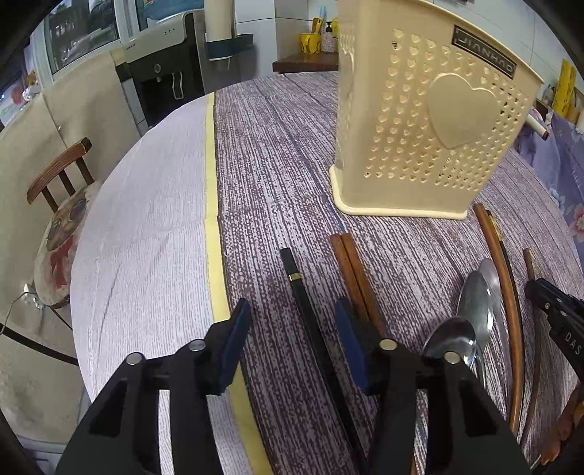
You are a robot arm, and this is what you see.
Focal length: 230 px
> Estimate depth: the point at (283, 104). Use cm. Leave out the unit.
28.8
> What's the z-distance of the point at (258, 360) from the camera (cm)? Leave out the unit.
11.0
> Who's farther from the camera here, the point at (180, 139) or the point at (424, 78)?
point at (180, 139)
